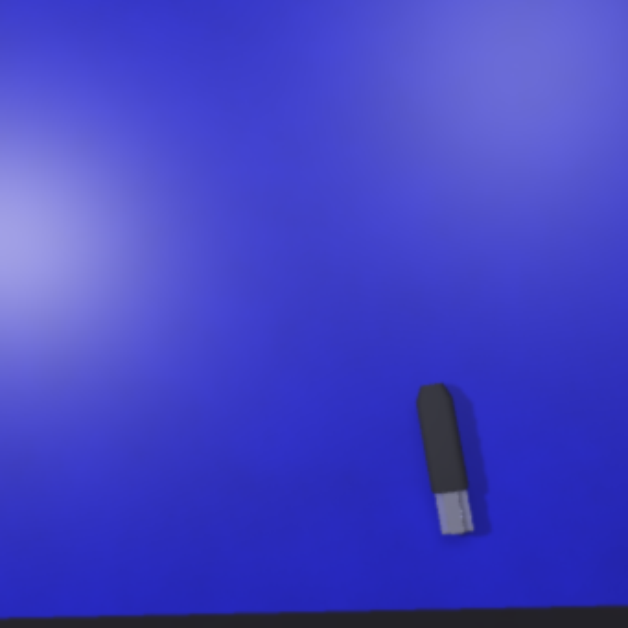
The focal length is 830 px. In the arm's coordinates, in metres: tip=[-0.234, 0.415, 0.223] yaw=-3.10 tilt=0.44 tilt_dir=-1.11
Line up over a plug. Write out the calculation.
Plug: pixel (444, 457)
Spot straight below the gripper: (401, 426)
Offset right in the image ≈ 0.017 m
Offset up in the image ≈ -0.010 m
Image right, in the arm's axes = (cos(yaw), sin(yaw)) = (cos(-3.10), sin(-3.10)) = (-0.999, -0.042)
Image up, in the arm's axes = (-sin(yaw), cos(yaw)) = (0.042, -0.999)
Move = offset right × image right + offset up × image up = 0.017 × (-0.999, -0.042) + (-0.010) × (0.042, -0.999) = (-0.017, 0.009) m
Target = tip + move = (-0.234, 0.415) + (-0.017, 0.009) = (-0.251, 0.424) m
Length of the move = √((-0.017)² + 0.009²) = 0.019 m
Lined up before moving (within 0.02 m)? 0.019 < 0.02, so yes
